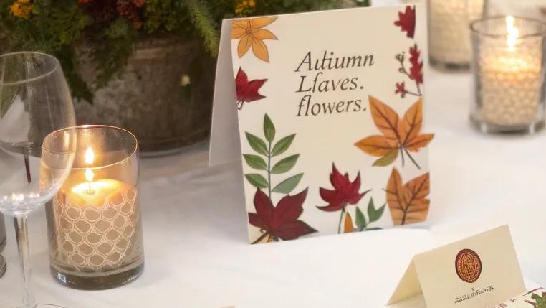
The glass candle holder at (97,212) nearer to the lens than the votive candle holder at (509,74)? Yes.
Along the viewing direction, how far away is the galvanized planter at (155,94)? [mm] 1449
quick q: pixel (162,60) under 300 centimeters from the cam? Yes.
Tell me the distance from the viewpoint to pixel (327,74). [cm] 137.1
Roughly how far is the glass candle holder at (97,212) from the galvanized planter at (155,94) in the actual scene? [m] 0.204
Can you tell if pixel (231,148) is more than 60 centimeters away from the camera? Yes.
